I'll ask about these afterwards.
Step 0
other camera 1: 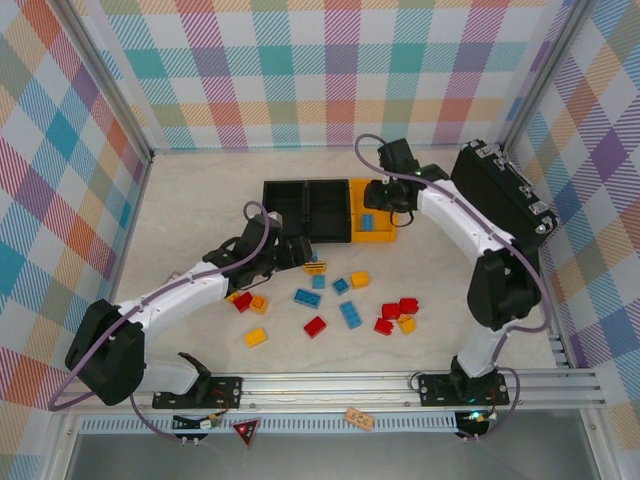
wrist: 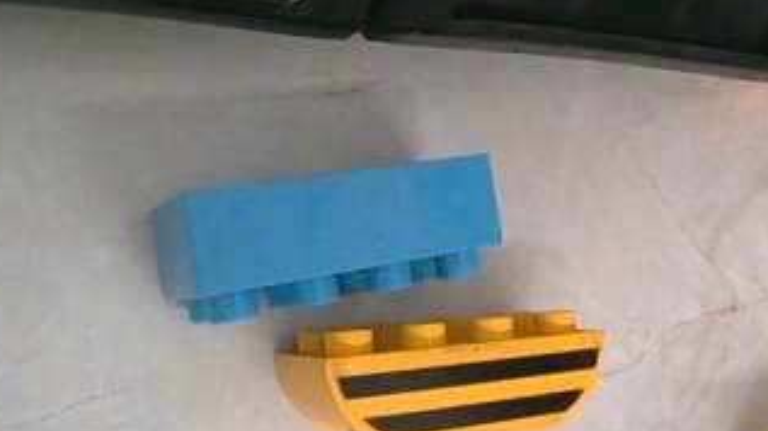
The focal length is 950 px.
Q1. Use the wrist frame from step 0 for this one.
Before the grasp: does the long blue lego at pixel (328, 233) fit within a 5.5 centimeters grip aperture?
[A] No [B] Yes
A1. B

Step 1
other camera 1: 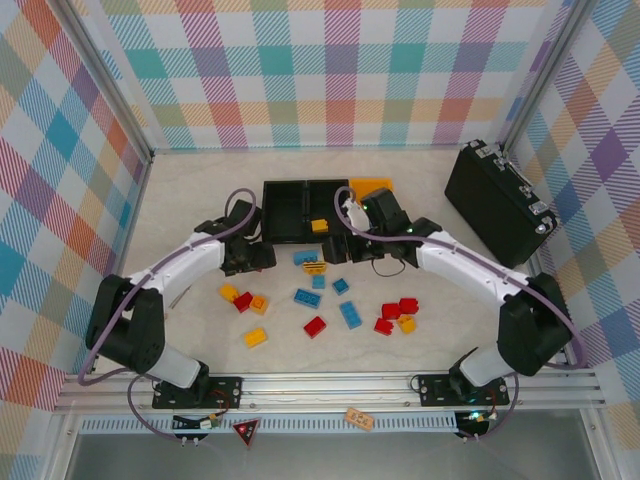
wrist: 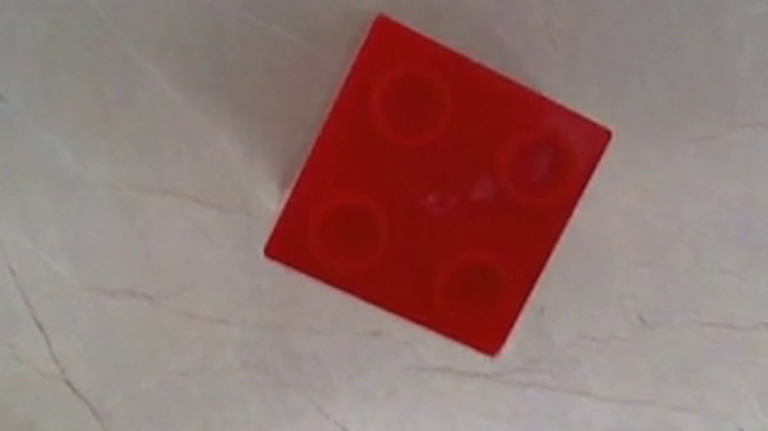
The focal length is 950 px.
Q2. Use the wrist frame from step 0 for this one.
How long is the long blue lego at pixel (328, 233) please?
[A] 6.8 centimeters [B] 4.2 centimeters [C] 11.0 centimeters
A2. A

